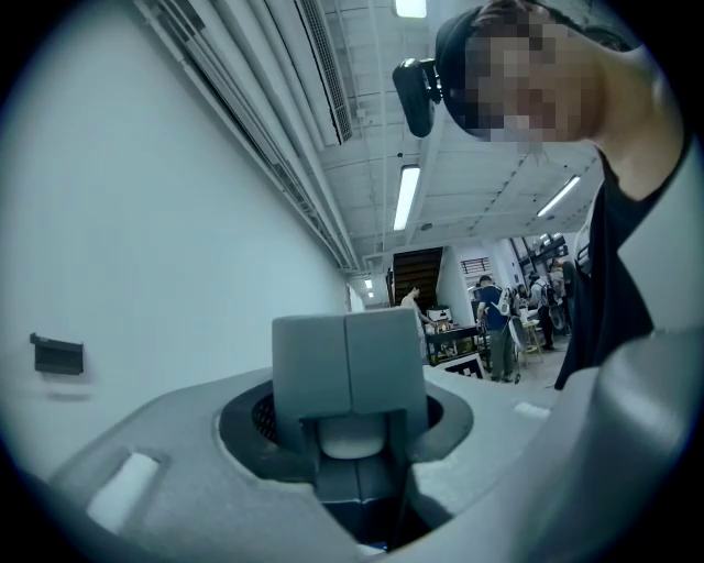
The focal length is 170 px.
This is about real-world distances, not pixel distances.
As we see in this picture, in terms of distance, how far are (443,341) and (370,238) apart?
2.373 meters

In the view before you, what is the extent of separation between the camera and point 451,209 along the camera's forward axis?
8.417 feet

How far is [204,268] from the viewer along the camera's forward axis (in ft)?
2.355

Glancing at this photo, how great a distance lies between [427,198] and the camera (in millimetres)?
2311

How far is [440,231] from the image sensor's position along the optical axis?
10.808ft

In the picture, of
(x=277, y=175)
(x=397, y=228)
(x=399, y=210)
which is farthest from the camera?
(x=397, y=228)

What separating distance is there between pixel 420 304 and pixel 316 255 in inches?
133.45

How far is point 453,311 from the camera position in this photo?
11.763ft

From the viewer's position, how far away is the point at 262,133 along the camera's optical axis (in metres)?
0.996

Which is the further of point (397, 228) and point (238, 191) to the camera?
point (397, 228)

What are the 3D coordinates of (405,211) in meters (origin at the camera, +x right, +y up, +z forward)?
(0.779, 0.894, 2.072)

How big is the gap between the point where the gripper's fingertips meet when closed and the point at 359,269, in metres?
4.008

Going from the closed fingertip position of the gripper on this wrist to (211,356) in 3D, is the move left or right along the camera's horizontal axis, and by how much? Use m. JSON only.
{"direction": "left", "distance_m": 0.697}

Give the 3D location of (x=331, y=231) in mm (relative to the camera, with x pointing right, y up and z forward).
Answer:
(-229, 688, 2381)

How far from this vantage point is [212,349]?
67.9 cm

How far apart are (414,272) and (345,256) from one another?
196.5 cm

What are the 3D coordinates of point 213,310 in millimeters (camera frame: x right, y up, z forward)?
(-715, -175, 744)

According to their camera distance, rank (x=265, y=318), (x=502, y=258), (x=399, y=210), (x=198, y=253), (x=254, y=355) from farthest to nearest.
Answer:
(x=502, y=258) > (x=399, y=210) > (x=265, y=318) > (x=254, y=355) > (x=198, y=253)

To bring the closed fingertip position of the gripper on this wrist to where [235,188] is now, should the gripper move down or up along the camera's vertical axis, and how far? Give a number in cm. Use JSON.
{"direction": "up", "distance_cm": 70.7}

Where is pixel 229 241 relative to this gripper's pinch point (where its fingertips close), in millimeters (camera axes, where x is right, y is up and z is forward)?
(-761, 289, 811)

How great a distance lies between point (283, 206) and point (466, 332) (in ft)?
10.750

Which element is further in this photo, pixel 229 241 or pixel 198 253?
pixel 229 241

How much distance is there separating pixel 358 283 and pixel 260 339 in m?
3.457

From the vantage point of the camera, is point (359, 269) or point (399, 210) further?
point (359, 269)

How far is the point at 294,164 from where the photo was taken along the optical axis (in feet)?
4.112

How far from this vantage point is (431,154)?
139.8 cm

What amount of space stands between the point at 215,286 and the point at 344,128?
1.528m
